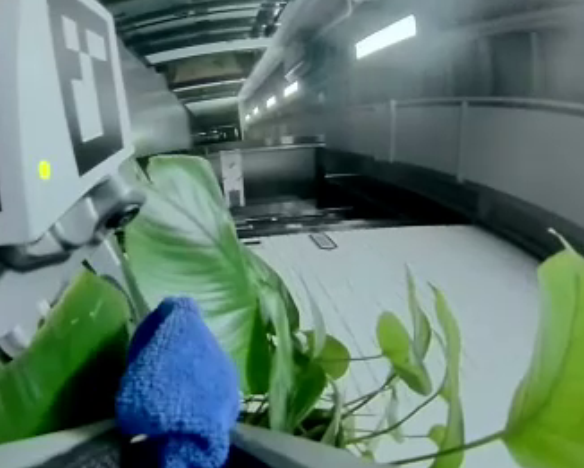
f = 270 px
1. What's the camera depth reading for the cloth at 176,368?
0.055 m
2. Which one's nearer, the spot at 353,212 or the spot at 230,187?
the spot at 353,212
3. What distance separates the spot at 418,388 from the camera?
0.227 m
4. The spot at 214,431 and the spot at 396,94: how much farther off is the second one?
2.785 m
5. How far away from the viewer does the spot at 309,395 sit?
0.238 m
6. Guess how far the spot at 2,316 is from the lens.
0.041 m
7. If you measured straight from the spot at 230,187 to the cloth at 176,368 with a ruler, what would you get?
3.540 m
